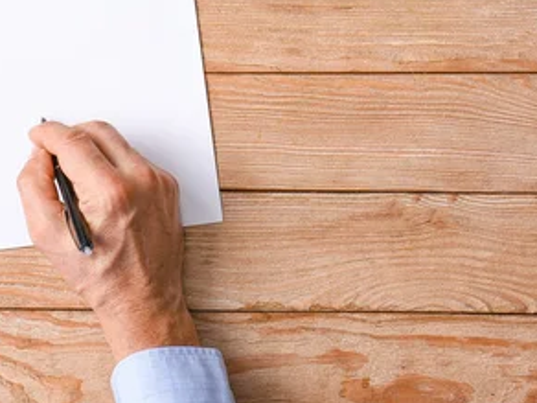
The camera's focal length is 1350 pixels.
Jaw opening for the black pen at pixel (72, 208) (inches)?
0.4 in
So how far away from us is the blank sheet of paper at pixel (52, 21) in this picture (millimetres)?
936 mm
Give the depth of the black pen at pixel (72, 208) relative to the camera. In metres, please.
0.886 m
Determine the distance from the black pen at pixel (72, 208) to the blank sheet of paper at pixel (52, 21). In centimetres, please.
13.5 cm
